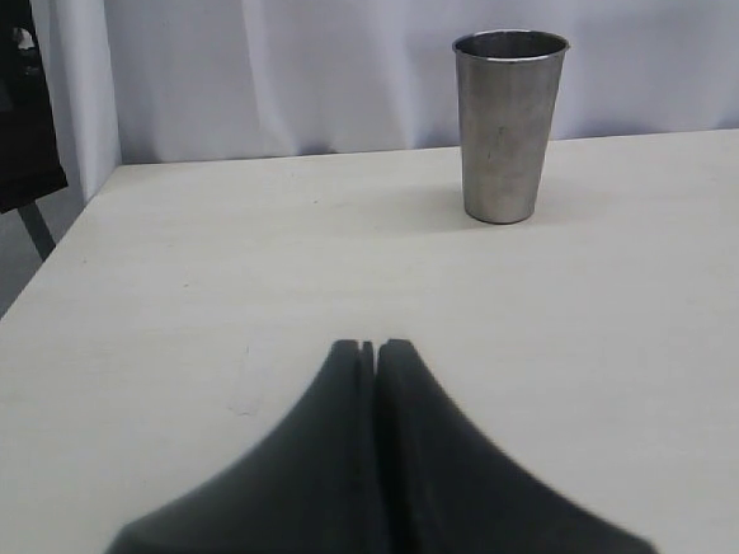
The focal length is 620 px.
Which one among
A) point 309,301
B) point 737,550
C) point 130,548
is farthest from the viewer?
point 309,301

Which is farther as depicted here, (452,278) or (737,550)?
(452,278)

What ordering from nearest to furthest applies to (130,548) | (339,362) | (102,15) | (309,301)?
(130,548), (339,362), (309,301), (102,15)

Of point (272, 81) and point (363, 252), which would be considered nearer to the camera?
point (363, 252)

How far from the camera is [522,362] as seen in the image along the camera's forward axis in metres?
0.391

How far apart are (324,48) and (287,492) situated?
1.987ft

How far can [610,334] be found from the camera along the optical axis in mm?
406

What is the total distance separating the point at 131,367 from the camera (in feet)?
1.353

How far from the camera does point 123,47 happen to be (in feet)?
2.013

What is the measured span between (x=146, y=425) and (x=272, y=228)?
0.228 meters

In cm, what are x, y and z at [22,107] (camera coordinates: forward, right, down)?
(89.8, -49.4, -24.2)

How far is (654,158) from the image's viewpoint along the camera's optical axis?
618 millimetres

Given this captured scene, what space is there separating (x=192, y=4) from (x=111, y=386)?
377 mm

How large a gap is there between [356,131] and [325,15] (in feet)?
0.401

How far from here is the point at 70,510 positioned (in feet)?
1.072

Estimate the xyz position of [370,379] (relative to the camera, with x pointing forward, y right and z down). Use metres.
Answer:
(0.101, 0.000, 0.016)

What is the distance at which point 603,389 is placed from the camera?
14.49 inches

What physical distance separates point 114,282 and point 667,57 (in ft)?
1.885

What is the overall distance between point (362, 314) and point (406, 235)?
4.42 inches

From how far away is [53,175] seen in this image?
74.9 cm

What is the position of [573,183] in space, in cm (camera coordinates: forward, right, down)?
(58.7, 19.3, -8.9)

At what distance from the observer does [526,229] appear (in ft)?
1.715

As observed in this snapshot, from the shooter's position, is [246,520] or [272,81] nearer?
[246,520]
